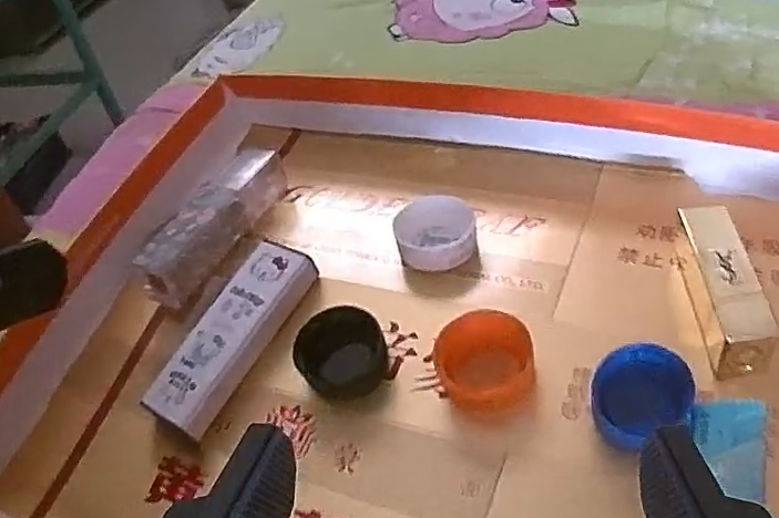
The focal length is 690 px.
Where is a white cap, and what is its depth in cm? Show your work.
Position in the image: (437, 232)
Opposite edges: (394, 238), (477, 231)
Size in pixels = sqrt((477 - 394)^2 + (238 - 231)^2) = 83 px
Physical size ≈ 3.0 cm
Depth = focal length * physical size / size in pixels = 690 * 3.0 / 83 = 24.9 cm
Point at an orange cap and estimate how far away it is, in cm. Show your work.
Position in the image: (483, 360)
Opposite edges: (478, 310), (490, 415)
Size in pixels = sqrt((490 - 478)^2 + (415 - 310)^2) = 106 px
Physical size ≈ 3.3 cm
Depth = focal length * physical size / size in pixels = 690 * 3.3 / 106 = 21.5 cm
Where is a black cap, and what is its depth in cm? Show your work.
Position in the image: (339, 351)
Opposite edges: (305, 380), (381, 327)
Size in pixels = sqrt((381 - 305)^2 + (380 - 327)^2) = 93 px
Physical size ≈ 3.0 cm
Depth = focal length * physical size / size in pixels = 690 * 3.0 / 93 = 22.3 cm
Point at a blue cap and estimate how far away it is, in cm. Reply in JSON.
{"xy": [642, 395], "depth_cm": 19.1}
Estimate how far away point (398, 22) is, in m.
0.393
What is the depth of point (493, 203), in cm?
26.9
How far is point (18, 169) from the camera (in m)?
1.323
